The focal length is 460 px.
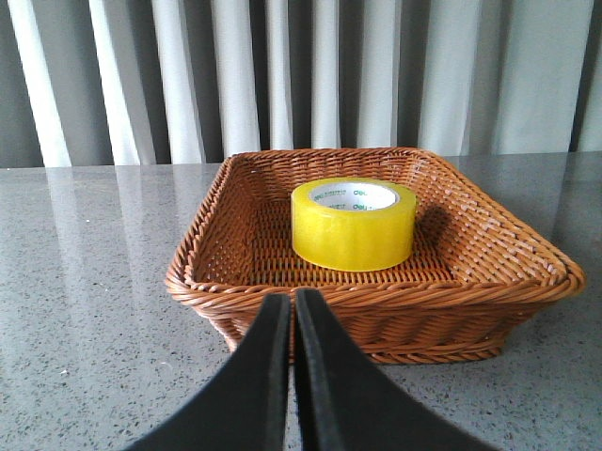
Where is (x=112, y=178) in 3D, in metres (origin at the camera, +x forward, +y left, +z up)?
(0.704, 0.287, 0.041)

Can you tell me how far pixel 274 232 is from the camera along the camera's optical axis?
476 millimetres

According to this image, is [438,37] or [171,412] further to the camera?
[438,37]

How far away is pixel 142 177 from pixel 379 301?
21.55 inches

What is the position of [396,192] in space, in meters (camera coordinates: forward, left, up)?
(0.421, -0.087, 0.012)

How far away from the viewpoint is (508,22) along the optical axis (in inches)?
28.95

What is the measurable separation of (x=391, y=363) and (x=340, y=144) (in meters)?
0.54

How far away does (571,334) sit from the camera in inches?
12.57

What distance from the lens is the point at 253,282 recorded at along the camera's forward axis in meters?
0.39

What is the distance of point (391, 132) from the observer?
0.77 m

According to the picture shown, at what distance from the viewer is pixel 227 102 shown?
29.89 inches

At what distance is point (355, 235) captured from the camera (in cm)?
37.6

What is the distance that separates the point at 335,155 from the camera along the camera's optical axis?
556mm

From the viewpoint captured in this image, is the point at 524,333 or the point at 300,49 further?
the point at 300,49

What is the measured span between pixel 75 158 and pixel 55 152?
31 millimetres

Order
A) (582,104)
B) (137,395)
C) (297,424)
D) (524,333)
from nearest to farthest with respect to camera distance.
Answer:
1. (297,424)
2. (137,395)
3. (524,333)
4. (582,104)

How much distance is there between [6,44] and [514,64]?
2.659 feet

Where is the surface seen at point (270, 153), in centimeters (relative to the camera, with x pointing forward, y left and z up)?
(55.6, 3.7, 6.2)

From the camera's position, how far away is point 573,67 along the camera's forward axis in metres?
0.72

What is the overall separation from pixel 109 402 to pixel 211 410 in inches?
9.71

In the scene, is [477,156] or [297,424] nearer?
[297,424]

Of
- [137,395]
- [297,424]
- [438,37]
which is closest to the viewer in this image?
[297,424]

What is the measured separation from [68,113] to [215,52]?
0.850 ft
